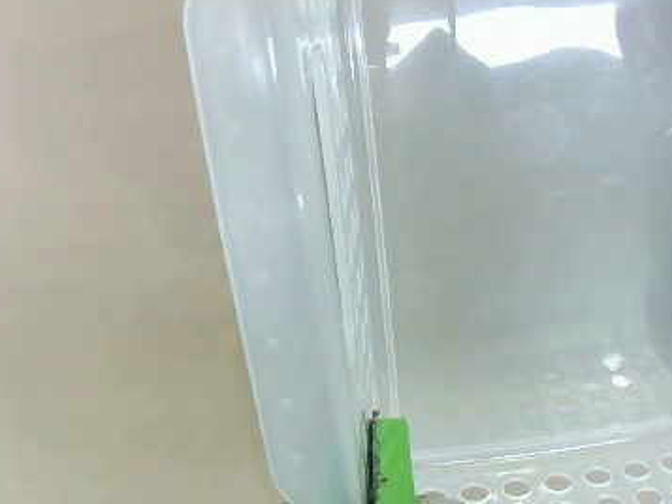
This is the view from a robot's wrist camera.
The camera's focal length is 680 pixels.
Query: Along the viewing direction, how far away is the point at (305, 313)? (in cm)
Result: About 9.3 cm
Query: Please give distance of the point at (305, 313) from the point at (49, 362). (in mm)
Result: About 157 mm
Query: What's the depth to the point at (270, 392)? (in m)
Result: About 0.094 m
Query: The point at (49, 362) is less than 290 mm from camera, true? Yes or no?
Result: Yes
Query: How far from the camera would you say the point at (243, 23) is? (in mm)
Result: About 82 mm
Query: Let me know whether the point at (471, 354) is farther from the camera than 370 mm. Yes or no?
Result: No
